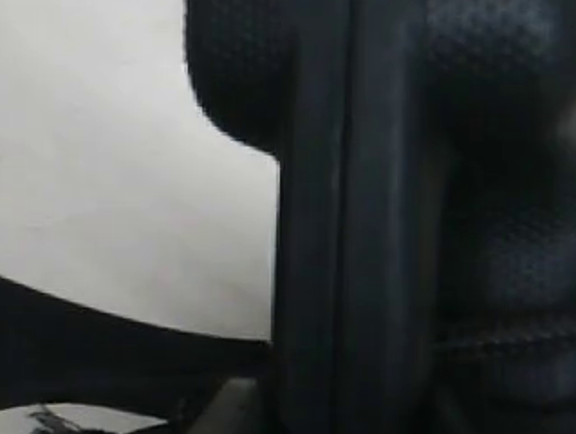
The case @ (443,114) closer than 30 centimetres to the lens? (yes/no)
Yes

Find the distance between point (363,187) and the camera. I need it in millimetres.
I'd estimate 106 millimetres.

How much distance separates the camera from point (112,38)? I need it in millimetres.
I'd estimate 332 millimetres.

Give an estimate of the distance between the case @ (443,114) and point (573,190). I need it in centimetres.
roughly 2 centimetres

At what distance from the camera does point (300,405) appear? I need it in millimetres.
Estimated at 106 millimetres.

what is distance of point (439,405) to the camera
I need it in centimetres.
Point (439,405) sits about 11 centimetres away.

